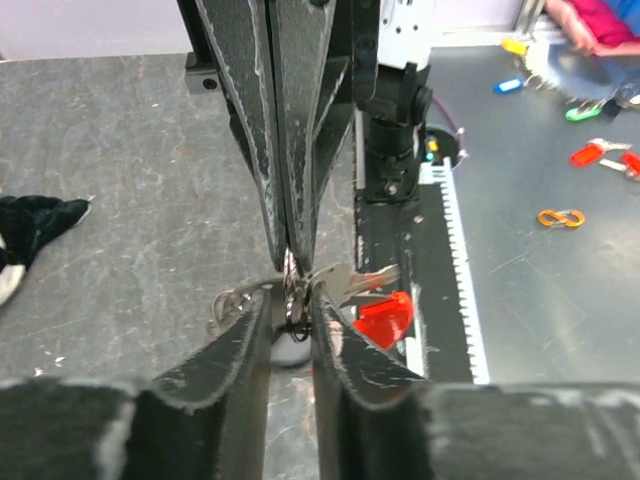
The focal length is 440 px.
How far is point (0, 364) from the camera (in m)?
0.485
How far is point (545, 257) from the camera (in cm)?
50.5
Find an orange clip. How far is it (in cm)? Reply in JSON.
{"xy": [568, 219], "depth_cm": 52.9}
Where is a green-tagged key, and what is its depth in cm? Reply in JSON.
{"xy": [581, 113], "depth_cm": 62.6}
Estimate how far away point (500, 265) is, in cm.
50.4
